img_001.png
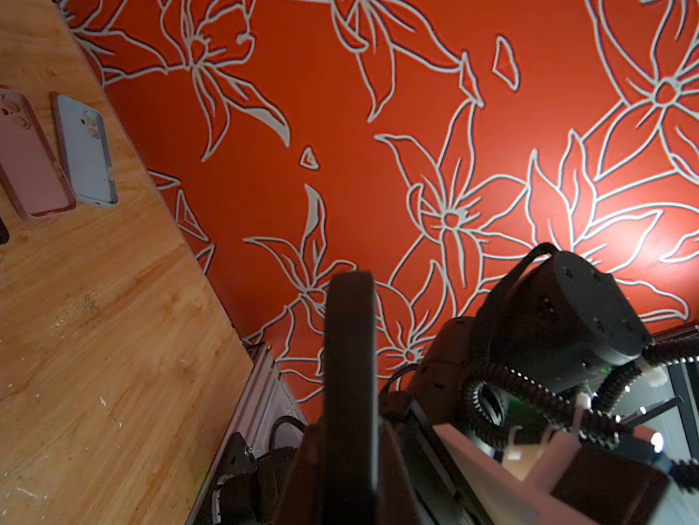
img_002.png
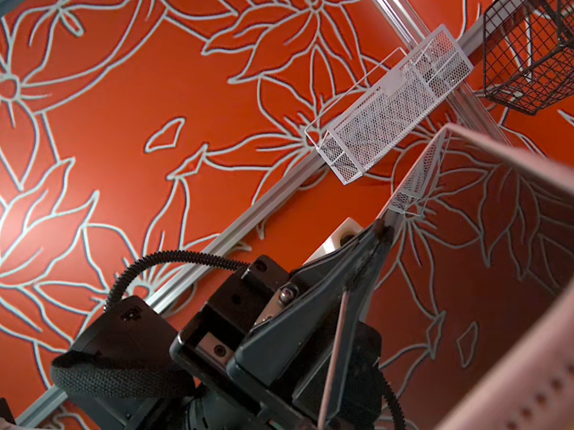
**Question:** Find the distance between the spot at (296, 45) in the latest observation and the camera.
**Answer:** ~707 mm

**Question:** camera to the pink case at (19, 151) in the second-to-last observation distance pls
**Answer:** ~439 mm

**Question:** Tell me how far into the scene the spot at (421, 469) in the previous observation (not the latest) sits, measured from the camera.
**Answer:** ~178 mm

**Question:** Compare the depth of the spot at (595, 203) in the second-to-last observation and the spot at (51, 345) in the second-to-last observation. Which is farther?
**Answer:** the spot at (595, 203) in the second-to-last observation

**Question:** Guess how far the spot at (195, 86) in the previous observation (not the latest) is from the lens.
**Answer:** ~676 mm

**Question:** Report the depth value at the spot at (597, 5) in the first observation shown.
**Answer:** ~596 mm

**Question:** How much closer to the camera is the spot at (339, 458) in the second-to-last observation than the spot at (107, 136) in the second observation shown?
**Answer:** 611 mm

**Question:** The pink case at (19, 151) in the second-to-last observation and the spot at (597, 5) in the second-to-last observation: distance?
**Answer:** ~833 mm

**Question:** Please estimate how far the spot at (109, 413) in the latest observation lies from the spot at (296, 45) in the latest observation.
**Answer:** ~650 mm

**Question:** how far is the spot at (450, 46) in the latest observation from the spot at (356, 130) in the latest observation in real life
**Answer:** ~202 mm

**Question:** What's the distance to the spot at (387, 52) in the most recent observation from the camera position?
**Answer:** ~712 mm

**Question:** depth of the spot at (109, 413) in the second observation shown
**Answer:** ~216 mm

